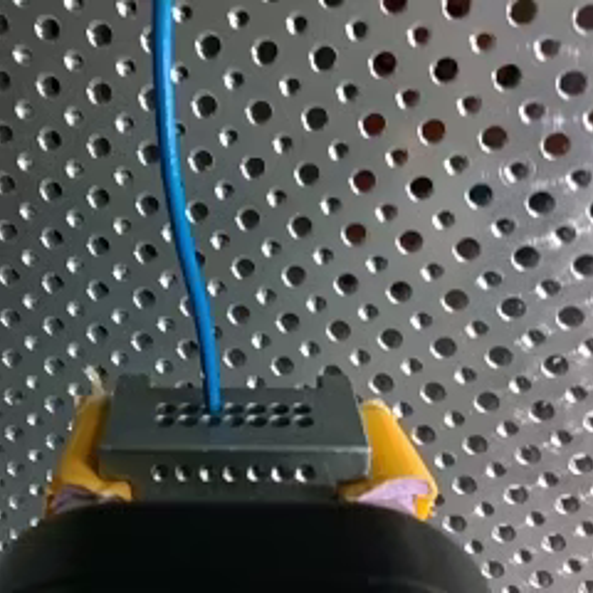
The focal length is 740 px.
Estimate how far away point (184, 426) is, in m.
0.117
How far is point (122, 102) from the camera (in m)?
0.275
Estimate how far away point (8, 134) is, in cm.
29.3
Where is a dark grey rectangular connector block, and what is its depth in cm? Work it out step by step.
Pixel: (280, 448)
Opposite edges: (102, 438), (364, 438)
Size in pixels = 364 - 102 = 262 px
True size ≈ 4.0 cm
Depth = focal length × true size / size in pixels = 740 × 4.0 / 262 = 11.3 cm
